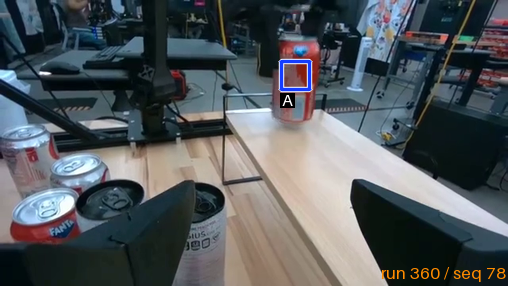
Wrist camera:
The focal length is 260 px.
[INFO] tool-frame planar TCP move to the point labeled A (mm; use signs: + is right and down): +49, -18
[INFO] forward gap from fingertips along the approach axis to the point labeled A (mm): 279
